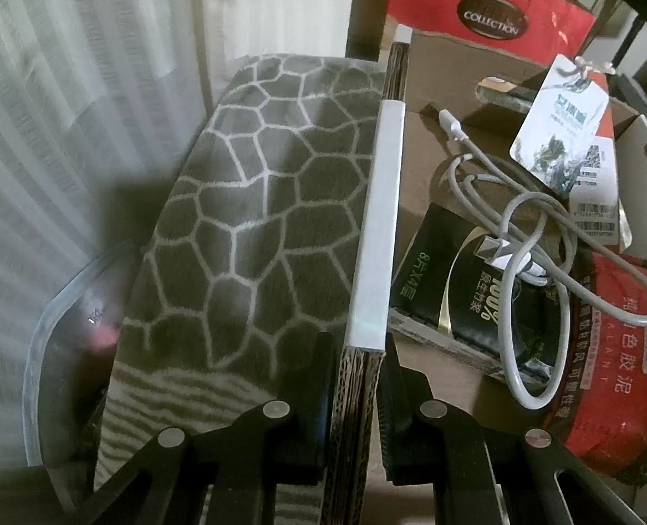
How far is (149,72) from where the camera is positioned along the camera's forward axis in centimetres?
21.9

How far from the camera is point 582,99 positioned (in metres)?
0.141

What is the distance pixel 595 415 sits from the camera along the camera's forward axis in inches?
3.28

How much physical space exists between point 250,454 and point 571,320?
0.412 ft

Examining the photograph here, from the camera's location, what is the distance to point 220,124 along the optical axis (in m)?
0.195

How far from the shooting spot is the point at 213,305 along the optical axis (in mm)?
145

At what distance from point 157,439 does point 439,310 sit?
9.6 cm

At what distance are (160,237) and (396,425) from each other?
0.143 m

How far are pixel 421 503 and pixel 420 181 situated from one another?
153 mm

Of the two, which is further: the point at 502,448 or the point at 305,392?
the point at 305,392

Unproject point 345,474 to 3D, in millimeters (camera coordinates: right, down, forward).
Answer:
(4, 51, 70)

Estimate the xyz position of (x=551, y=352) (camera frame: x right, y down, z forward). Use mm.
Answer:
(83, 34, 103)

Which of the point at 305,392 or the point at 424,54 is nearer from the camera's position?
the point at 305,392

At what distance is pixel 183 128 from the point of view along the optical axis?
0.939 ft

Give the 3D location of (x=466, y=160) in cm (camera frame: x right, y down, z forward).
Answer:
(8.0, -5.8, 17.6)

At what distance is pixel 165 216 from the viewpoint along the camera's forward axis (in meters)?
0.166

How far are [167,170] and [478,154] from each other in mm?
298

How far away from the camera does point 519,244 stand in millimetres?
120

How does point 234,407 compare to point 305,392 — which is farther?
point 234,407

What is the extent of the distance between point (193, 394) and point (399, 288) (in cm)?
9.4

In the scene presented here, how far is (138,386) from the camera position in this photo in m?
0.128

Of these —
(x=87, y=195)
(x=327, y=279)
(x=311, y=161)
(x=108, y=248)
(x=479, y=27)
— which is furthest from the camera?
(x=479, y=27)

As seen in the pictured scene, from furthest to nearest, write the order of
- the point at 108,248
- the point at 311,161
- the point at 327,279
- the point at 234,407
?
the point at 108,248 → the point at 311,161 → the point at 327,279 → the point at 234,407
